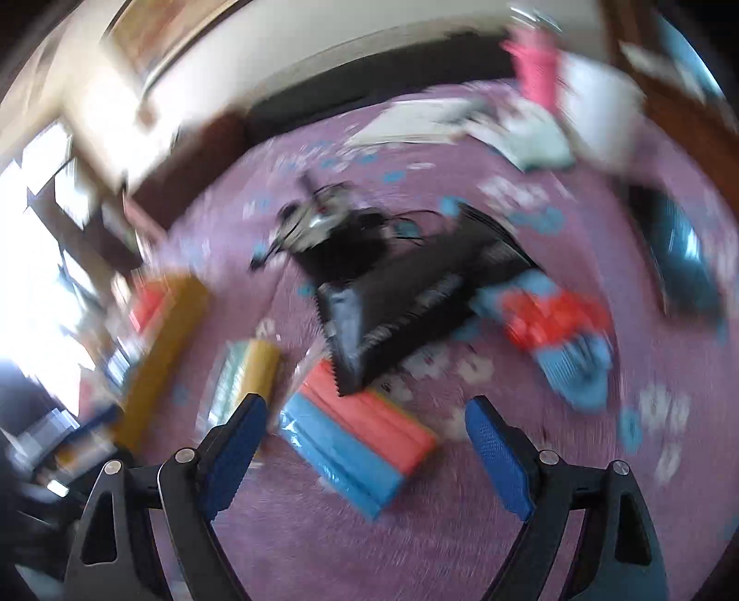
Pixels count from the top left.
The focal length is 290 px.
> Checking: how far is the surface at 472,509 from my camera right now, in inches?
4
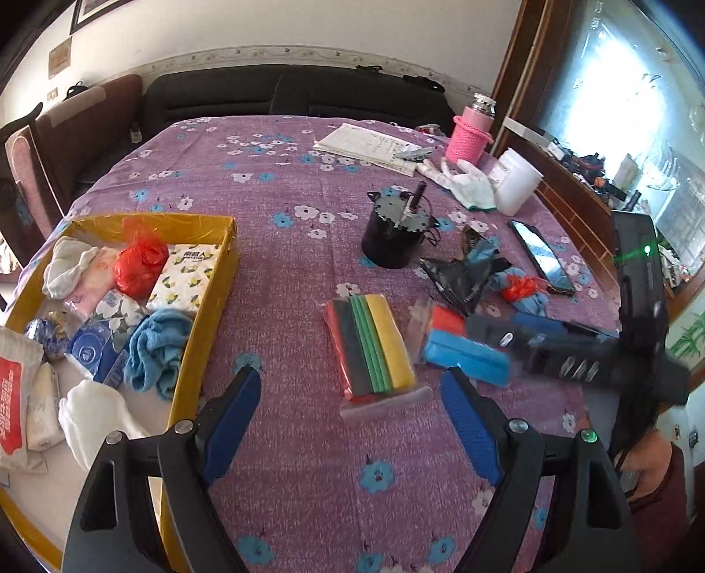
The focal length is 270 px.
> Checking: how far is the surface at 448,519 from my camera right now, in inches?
5
